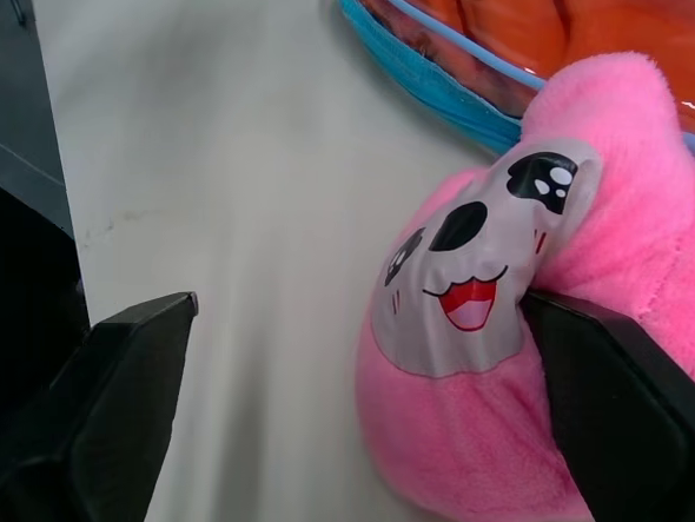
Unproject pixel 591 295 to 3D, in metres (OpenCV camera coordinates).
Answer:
(0.045, 0.006, 0.087)

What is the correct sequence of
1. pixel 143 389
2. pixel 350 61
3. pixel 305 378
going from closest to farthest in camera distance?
pixel 143 389, pixel 305 378, pixel 350 61

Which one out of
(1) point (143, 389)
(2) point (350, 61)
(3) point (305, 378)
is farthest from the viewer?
(2) point (350, 61)

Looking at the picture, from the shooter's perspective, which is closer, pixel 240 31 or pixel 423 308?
pixel 423 308

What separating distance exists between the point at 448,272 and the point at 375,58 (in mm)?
154

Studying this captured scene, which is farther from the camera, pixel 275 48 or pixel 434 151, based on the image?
pixel 275 48

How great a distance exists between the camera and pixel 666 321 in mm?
88

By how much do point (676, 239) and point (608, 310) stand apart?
25 millimetres

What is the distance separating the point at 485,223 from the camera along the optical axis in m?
0.09

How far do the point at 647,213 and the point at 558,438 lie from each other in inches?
1.80

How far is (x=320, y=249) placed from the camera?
0.578ft

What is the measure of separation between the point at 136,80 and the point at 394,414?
0.898 feet

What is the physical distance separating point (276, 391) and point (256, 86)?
0.16m

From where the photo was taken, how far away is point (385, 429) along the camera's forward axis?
0.11 m

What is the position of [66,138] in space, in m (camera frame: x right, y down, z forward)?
(-0.172, -0.075, 0.279)

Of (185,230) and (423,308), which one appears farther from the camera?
(185,230)

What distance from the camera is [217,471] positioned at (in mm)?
149

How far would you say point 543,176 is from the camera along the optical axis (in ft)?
0.29

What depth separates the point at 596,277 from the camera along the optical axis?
86 millimetres

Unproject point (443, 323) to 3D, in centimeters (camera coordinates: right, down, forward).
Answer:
(1.8, 1.2, 9.0)

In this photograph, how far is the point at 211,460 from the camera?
0.496 ft

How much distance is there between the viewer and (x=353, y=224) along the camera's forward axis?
176 mm

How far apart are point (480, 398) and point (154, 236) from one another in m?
0.17
